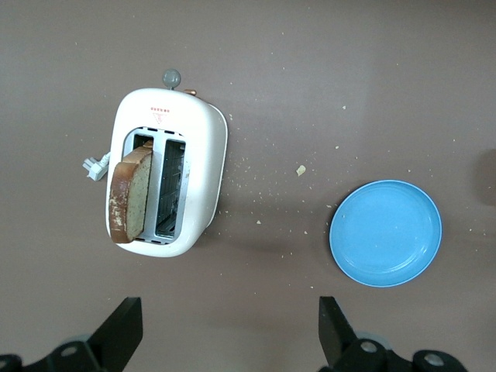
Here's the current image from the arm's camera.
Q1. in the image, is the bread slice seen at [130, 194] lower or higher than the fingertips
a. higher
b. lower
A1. a

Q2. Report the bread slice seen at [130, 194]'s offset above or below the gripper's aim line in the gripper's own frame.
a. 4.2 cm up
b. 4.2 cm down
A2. a

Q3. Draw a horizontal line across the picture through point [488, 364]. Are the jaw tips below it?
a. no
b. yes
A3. a

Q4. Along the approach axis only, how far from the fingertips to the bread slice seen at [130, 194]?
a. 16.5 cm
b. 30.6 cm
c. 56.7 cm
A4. a

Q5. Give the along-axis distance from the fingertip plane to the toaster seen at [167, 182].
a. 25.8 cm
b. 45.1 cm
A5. a

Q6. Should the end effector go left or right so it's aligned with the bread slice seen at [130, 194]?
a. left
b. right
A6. a

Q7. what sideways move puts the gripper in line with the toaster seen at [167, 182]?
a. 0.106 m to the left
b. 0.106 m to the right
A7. a

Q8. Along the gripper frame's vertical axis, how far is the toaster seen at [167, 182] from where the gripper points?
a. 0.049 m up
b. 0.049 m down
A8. a

